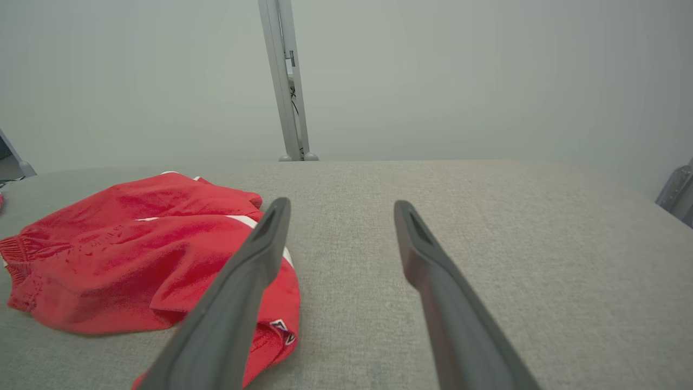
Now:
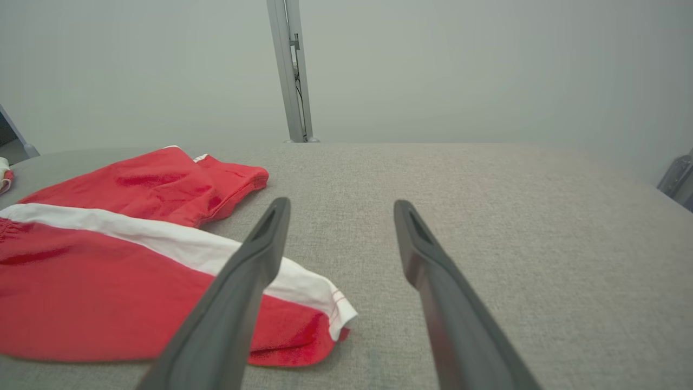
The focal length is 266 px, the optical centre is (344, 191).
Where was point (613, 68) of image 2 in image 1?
[609, 79]
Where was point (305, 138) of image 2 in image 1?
[302, 153]
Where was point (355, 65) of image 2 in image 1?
[350, 80]
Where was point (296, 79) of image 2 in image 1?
[292, 94]
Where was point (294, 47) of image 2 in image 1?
[290, 62]
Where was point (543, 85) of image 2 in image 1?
[539, 97]
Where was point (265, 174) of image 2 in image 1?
[259, 199]
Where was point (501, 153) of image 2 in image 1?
[499, 171]
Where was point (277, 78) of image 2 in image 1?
[272, 94]
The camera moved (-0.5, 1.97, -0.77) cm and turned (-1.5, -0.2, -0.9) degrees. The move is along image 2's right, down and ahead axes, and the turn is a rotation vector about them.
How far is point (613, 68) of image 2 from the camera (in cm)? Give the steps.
In image 1: (609, 79)
Lens distortion: too large to triangulate
Depth by eye ≈ 55.5 cm
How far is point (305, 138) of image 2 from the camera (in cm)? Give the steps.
In image 1: (302, 153)
Lens distortion: small
Without the rotation = (302, 153) rotated by (1.5, 0.2, 0.9) degrees = (303, 145)
Parallax in y = 145 − 138 = 7 px, too small to triangulate
Depth by eye ≈ 76.0 cm
